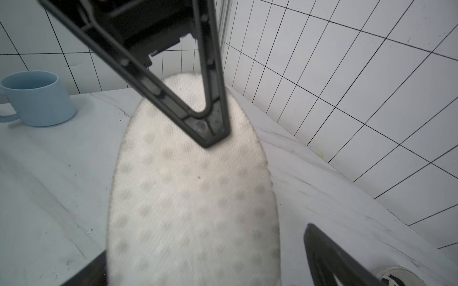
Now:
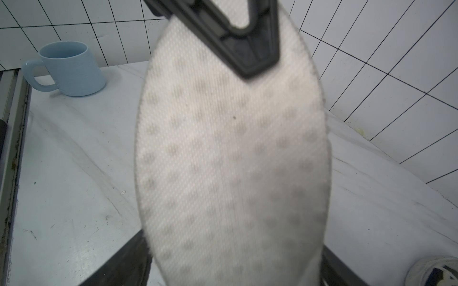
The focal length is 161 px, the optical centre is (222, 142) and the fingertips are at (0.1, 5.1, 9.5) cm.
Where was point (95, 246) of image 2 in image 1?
out of view
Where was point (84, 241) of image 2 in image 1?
out of view
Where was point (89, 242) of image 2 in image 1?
out of view
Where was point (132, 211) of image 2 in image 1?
[98, 252]
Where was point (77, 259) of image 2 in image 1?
out of view
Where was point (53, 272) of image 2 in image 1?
out of view
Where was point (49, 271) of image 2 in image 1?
out of view
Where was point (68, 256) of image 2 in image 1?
out of view
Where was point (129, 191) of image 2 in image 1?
[96, 230]
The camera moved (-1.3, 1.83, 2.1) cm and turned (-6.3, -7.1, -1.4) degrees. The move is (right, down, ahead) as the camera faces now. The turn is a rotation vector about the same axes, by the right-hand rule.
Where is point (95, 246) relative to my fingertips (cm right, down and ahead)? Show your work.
Same point in image 1: out of view, so can't triangulate
Estimated depth ≈ 21.9 cm
Right of the camera ≈ -17.4 cm
Down from the camera ≈ 13.3 cm
From the fingertips = (right, down, depth) - fingertips = (-17.4, 13.3, 21.9) - (0.1, 5.1, 9.5) = (-17.5, 8.2, 12.4) cm
Between the fingers? no
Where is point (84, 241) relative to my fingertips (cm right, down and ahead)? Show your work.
Same point in image 1: out of view, so can't triangulate
Estimated depth ≈ 22.1 cm
Right of the camera ≈ -19.0 cm
Down from the camera ≈ 12.8 cm
From the fingertips = (right, down, depth) - fingertips = (-19.0, 12.8, 22.1) - (0.1, 5.1, 9.5) = (-19.1, 7.7, 12.6) cm
Between the fingers? no
